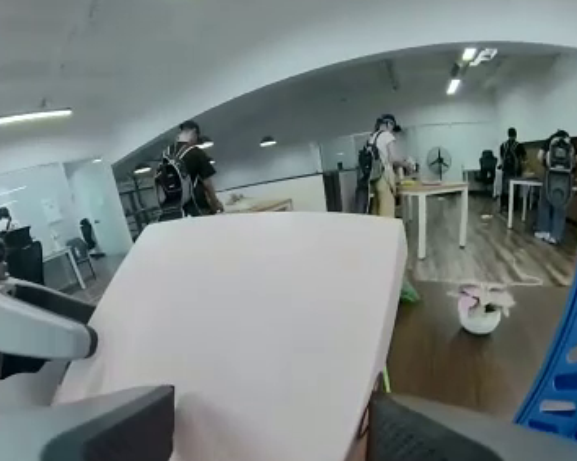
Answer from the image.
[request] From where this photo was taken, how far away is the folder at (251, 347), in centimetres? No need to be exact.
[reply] 9 cm.
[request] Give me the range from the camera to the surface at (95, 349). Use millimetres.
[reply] 120 mm.
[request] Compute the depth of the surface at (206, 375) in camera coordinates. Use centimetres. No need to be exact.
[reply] 9 cm.
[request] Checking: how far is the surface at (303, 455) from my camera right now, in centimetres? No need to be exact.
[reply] 6 cm.
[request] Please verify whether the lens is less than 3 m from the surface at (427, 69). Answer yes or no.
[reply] No.
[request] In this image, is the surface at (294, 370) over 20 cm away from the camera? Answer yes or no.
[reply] No.
